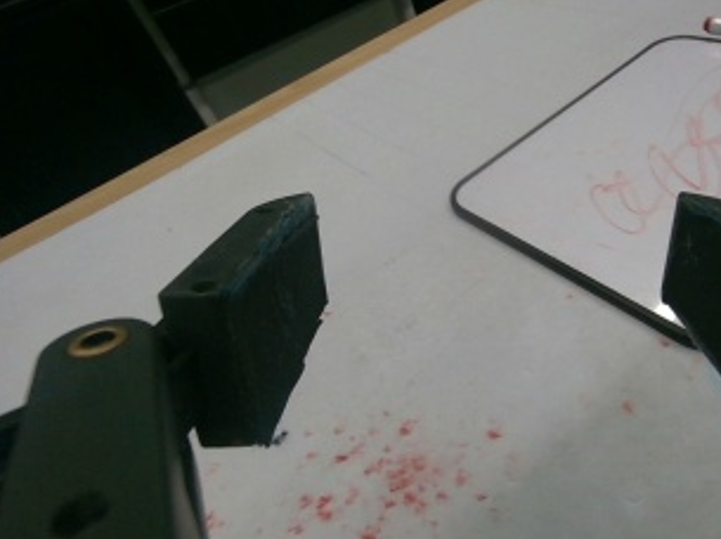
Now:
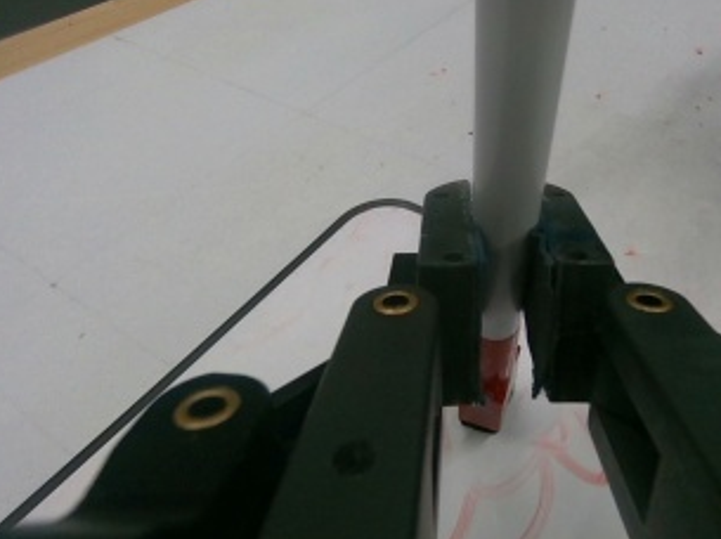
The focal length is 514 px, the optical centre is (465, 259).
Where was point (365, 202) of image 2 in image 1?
[657, 40]
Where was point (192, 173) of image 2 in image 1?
[553, 39]
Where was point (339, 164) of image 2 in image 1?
[638, 28]
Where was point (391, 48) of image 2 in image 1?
out of view
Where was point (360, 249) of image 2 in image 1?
[659, 55]
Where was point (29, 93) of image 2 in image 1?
[451, 20]
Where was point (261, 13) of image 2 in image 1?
out of view
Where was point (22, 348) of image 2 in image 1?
[496, 97]
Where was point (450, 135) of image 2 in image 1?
[708, 9]
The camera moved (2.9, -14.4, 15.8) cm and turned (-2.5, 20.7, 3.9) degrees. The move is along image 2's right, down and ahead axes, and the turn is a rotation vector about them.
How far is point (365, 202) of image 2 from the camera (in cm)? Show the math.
Same point in image 1: (657, 40)
Lens distortion: small
Corrected for the turn = (657, 40) rotated by (2.5, -20.7, -3.9) degrees = (450, 21)
Shift in y = 21 − 202 = -181 px
Pixels from centre = 21 − 259 = -238 px
Depth = (focal length × move down − pixels from centre × move ahead) ÷ shift = (514 × (-14.4) − (-238) × 15.8) ÷ (-181) = (-7401.6 − (-3760.4)) ÷ (-181) = -3641.2 ÷ (-181) = 20.1 cm
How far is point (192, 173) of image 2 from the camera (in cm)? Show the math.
Same point in image 1: (553, 39)
Lens distortion: small
Corrected for the turn = (553, 39) rotated by (2.5, -20.7, -3.9) degrees = (349, 10)
Shift in y = 10 − 173 = -163 px
Pixels from centre = 10 − 259 = -249 px
Depth = (focal length × move down − pixels from centre × move ahead) ÷ shift = (514 × (-14.4) − (-249) × 15.8) ÷ (-163) = (-7401.6 − (-3934.2)) ÷ (-163) = -3467.4 ÷ (-163) = 21.3 cm
